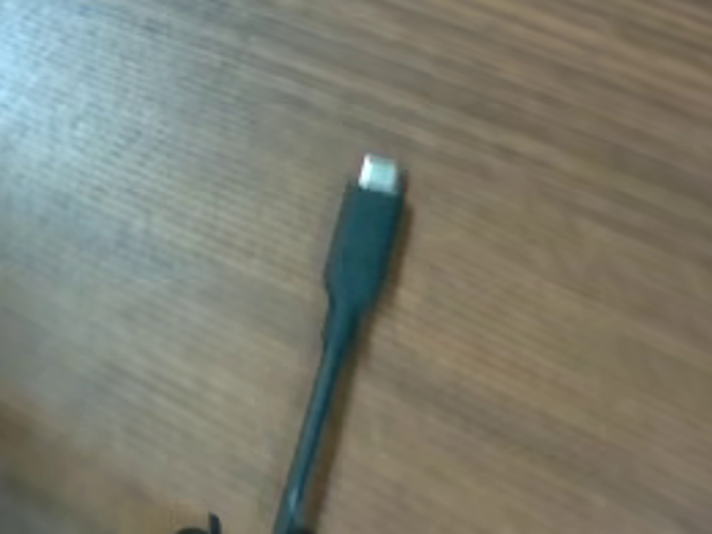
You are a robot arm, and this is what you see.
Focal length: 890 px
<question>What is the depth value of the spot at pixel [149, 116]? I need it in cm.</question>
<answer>20.1 cm</answer>
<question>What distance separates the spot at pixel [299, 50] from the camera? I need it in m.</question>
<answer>0.201 m</answer>
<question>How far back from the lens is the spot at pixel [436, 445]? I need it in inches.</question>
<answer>7.2 in</answer>
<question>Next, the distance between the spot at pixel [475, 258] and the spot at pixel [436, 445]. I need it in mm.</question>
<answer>39 mm</answer>
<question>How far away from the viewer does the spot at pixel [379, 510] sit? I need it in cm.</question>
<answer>18.2 cm</answer>
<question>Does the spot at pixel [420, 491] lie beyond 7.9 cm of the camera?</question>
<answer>Yep</answer>
